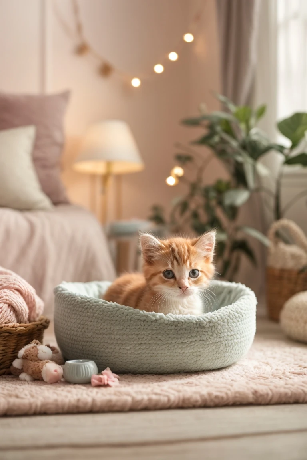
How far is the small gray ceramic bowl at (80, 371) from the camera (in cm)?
121.9
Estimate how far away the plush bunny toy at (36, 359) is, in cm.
126.7
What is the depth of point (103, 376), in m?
1.188
